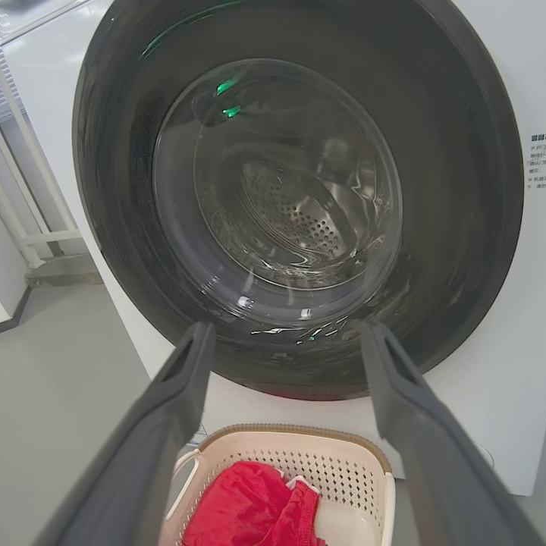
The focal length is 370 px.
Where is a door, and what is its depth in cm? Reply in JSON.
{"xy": [451, 189], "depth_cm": 29.6}
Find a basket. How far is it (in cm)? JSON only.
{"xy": [315, 454], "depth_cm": 51.0}
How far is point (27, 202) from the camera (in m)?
1.563
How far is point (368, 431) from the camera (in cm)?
49.4
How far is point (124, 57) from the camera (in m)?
0.344
